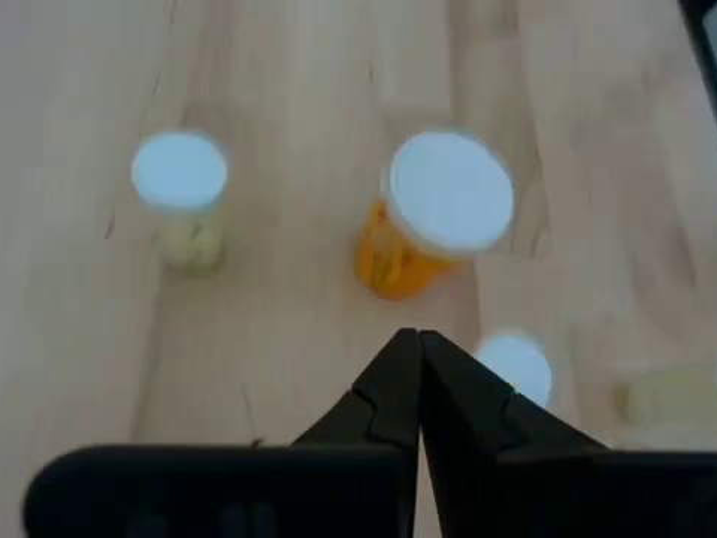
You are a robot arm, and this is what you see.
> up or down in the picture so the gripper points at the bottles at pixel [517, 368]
Down
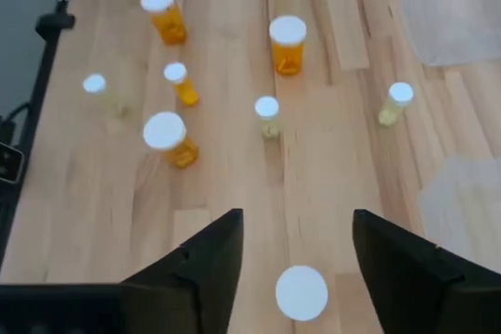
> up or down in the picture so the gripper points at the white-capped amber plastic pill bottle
Down
